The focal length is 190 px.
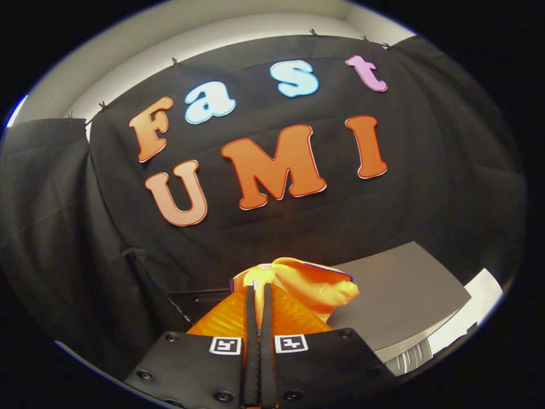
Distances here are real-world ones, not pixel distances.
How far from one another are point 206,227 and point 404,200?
100.6 centimetres

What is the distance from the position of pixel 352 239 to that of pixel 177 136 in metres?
1.01

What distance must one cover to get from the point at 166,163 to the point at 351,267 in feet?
2.95

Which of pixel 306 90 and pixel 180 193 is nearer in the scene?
pixel 306 90

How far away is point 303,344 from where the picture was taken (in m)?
0.06

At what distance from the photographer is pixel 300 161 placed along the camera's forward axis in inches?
29.50

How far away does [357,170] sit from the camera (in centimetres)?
75.2

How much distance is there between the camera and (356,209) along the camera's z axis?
2.633ft

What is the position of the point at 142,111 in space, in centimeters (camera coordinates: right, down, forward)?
(-69.3, -60.3, 70.1)

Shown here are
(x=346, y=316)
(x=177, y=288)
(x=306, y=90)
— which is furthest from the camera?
(x=177, y=288)

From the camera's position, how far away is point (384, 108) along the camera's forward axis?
0.66 m

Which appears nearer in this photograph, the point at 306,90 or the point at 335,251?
the point at 306,90

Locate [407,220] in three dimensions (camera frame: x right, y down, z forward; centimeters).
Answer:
(72.7, 8.5, 79.8)

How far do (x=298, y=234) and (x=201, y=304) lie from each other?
543 mm

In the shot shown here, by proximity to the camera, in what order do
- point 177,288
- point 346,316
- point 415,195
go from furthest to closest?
point 177,288, point 415,195, point 346,316

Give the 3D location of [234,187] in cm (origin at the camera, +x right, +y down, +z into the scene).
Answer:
(-16.2, -8.6, 78.7)

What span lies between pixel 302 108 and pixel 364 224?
2.192 ft

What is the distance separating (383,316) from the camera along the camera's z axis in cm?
26.2

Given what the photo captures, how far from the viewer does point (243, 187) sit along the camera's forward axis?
2.576ft

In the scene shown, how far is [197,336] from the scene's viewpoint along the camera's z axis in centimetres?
6.2

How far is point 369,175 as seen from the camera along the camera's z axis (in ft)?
2.48

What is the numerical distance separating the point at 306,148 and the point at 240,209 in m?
0.42

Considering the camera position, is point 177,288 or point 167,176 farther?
point 177,288
